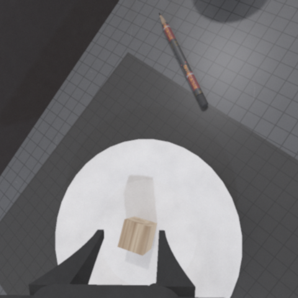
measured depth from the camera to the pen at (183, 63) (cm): 25.3
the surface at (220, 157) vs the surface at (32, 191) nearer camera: surface at (220, 157)
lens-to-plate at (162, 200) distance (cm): 23.8
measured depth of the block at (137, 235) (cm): 21.3
